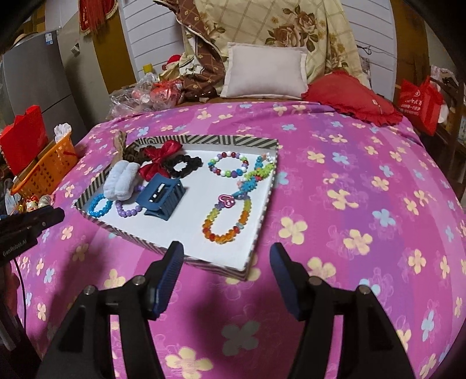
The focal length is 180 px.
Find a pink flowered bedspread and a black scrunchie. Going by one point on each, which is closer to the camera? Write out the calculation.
Pink flowered bedspread: at (361, 207), depth ≈ 20.9 cm
Black scrunchie: at (193, 163), depth ≈ 31.2 cm
Depths: 20.9 < 31.2
Closer: pink flowered bedspread
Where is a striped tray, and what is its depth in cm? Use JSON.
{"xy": [266, 144], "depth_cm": 29.8}
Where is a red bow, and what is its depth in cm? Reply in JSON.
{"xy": [170, 146], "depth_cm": 35.0}
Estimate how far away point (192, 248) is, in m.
0.211
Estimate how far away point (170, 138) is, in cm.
36.2
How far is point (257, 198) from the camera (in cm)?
25.1
